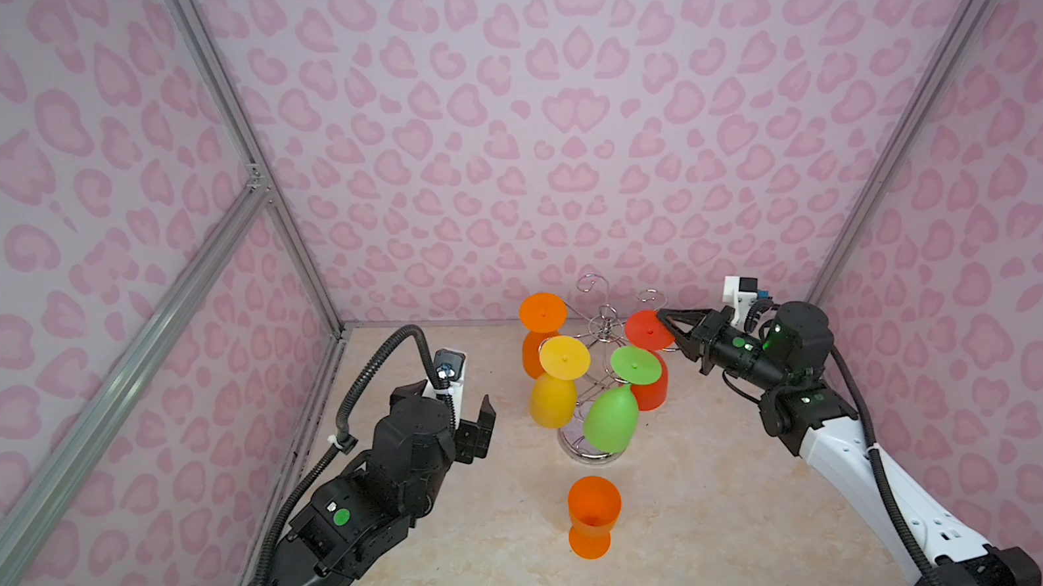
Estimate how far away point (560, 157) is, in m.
0.95
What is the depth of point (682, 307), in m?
1.24
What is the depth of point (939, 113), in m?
0.84
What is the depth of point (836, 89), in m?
0.85
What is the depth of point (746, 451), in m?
1.00
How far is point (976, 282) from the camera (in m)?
0.79
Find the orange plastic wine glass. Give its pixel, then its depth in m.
(595, 508), 0.757 m
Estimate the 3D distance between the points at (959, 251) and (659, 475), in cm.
63.6
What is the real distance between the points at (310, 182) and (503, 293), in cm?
46.5
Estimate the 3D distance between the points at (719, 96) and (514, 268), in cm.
53.0
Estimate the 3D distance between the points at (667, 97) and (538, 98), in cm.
22.9
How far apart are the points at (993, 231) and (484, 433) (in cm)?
82.9
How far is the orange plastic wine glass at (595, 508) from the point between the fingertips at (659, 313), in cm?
31.2
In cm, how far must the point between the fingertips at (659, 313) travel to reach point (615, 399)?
14.4
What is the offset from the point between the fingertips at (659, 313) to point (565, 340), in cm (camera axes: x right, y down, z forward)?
-14.1, 4.1, -0.6
